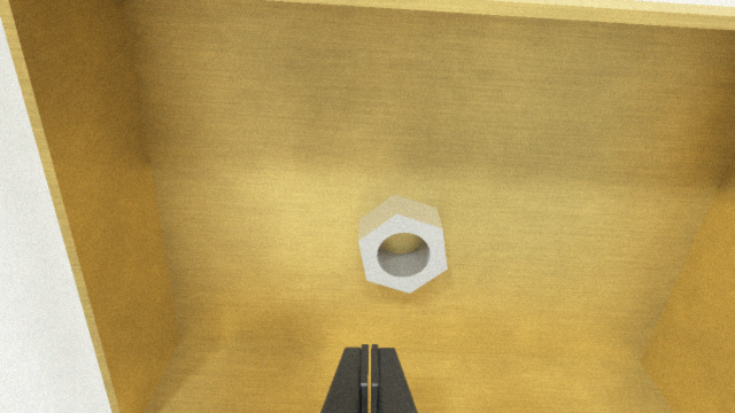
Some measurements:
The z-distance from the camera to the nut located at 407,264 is 23.2 cm.
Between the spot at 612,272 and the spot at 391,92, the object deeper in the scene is the spot at 612,272.
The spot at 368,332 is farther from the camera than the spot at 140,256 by 5.2 cm.
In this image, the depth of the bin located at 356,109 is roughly 20.6 cm.
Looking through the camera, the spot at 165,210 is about 23.0 cm away.
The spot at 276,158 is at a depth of 21.7 cm.
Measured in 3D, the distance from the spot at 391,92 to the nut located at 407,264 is 8.4 cm.
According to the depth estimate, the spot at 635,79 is 20.0 cm from the camera.
